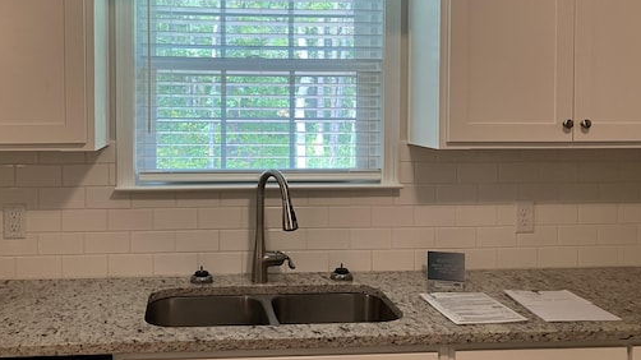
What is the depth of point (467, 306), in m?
1.839
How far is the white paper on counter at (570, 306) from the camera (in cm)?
187.8
